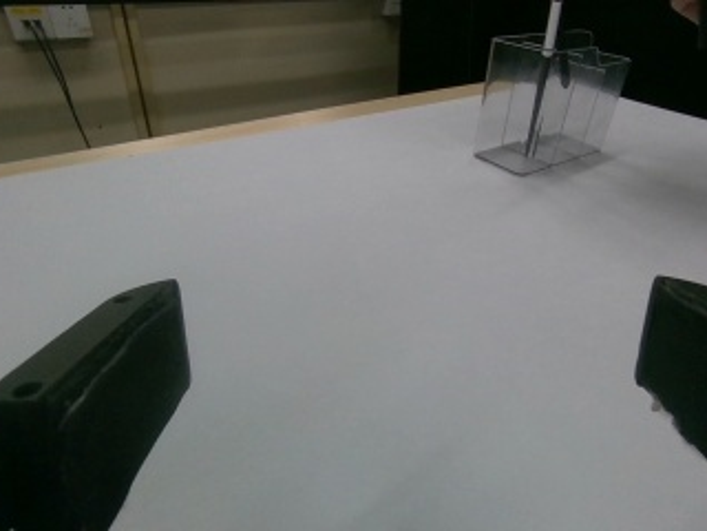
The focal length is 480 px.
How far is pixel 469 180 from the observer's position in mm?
399

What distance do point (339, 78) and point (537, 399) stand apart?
173.5 cm

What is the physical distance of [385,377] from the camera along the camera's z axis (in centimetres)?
21.8

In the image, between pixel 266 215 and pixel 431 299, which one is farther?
pixel 266 215

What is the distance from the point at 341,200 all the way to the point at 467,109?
0.918 ft

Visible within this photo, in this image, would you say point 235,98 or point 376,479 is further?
point 235,98

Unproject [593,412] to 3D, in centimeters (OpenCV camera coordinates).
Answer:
(10.4, 6.4, 20.4)

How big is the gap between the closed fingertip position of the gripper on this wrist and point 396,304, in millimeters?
149

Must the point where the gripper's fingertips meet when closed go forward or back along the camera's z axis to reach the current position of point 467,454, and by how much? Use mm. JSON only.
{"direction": "forward", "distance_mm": 73}

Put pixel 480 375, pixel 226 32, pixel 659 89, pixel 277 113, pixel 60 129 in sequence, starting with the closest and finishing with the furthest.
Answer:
pixel 480 375 → pixel 659 89 → pixel 60 129 → pixel 226 32 → pixel 277 113

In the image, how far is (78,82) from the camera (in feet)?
4.247

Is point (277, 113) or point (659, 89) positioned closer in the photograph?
point (659, 89)

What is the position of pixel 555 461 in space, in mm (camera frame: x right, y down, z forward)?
(79, 77, 185)

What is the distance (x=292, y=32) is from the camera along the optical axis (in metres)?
1.584

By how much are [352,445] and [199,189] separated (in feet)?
0.822

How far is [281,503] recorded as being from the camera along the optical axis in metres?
0.169

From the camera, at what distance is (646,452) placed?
0.619 feet

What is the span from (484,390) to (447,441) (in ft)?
0.112

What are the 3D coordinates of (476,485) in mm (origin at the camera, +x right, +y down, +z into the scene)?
(45, 82, 176)

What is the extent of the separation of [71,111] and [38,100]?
7.8 centimetres

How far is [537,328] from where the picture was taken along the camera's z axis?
0.248 m

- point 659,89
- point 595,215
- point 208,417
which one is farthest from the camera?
point 659,89

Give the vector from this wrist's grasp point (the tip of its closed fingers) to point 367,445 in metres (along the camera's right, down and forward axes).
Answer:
(-0.007, 0.063, 0.075)

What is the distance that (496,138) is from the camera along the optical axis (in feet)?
1.360

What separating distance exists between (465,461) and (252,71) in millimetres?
1601

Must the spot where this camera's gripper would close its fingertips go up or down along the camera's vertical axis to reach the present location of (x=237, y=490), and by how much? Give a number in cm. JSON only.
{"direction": "down", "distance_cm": 7.3}

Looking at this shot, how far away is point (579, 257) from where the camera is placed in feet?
1.003
